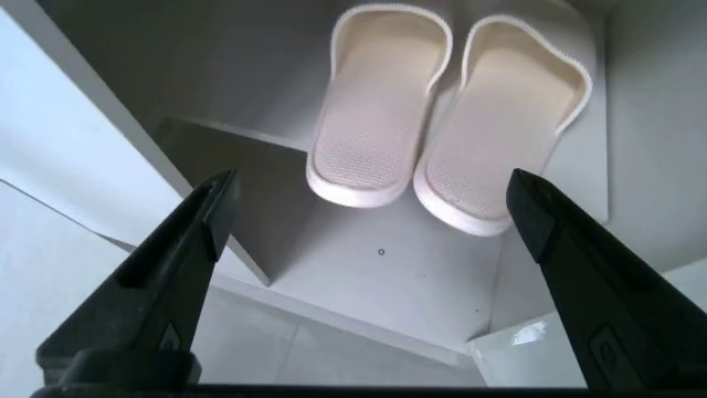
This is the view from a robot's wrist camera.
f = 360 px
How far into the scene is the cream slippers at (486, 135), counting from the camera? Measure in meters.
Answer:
Approx. 0.260 meters
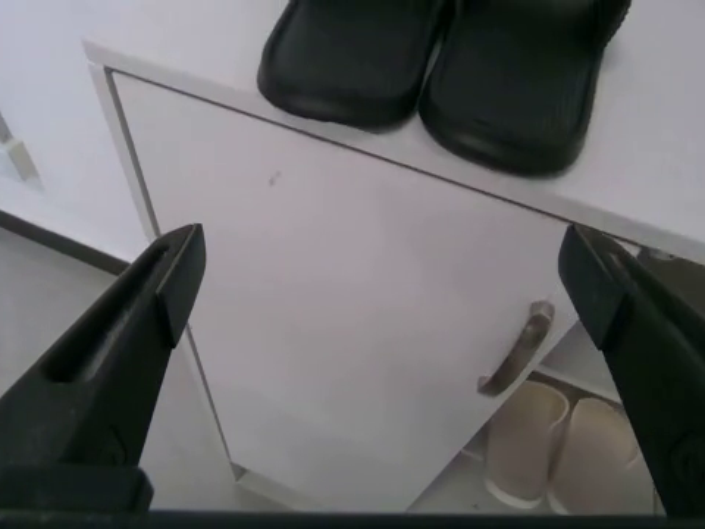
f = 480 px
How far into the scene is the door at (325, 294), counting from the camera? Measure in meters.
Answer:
Approx. 0.333 meters
